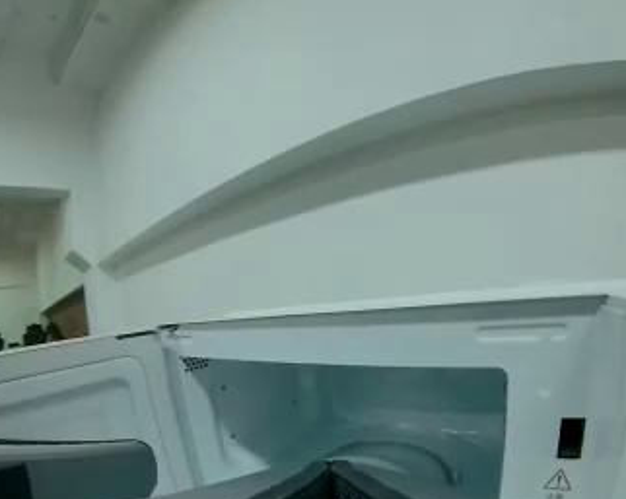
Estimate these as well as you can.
Depth of the surface at (224, 377) from the viewer?
31.5 centimeters.

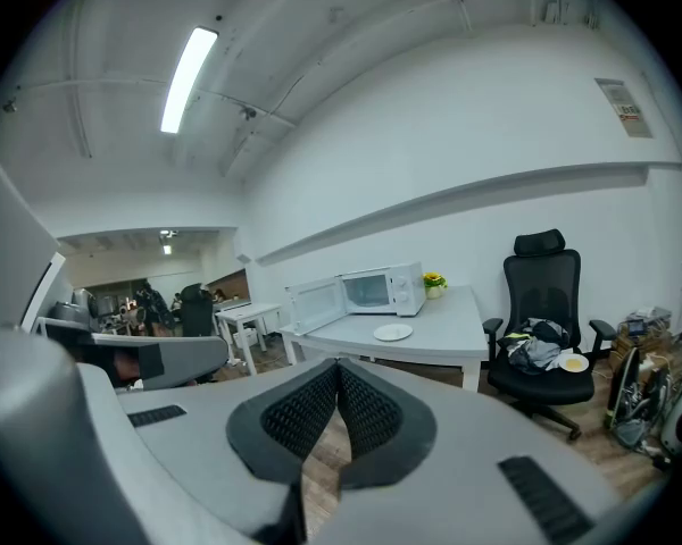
Depth of the surface at (454, 228) from the viewer?
119.8 centimeters.

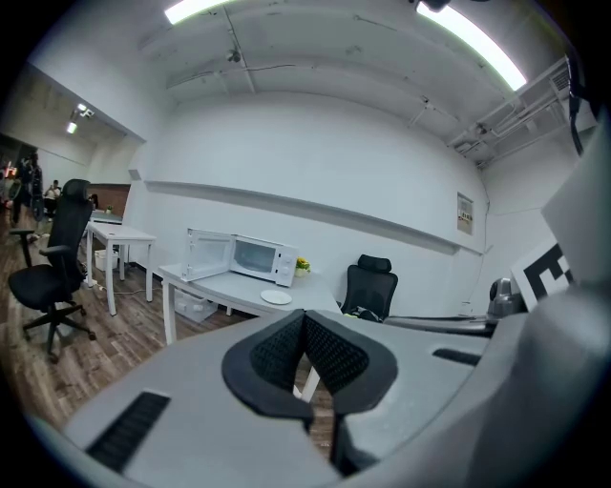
Depth of the microwave at (254, 257) from the viewer?
117.2 centimeters.

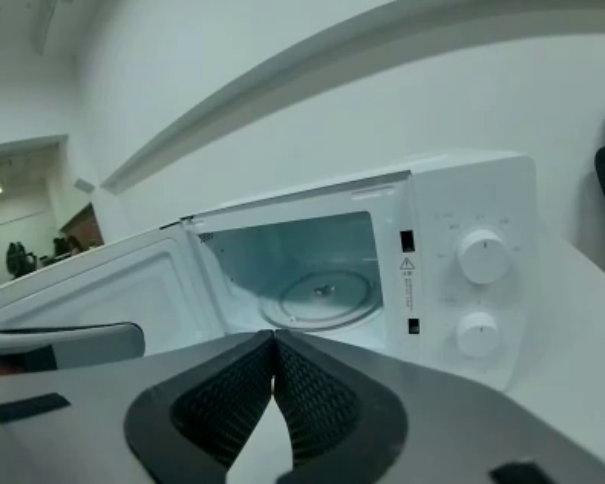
Depth of the turntable at (317, 296) from the viewer?
44.6 centimeters.

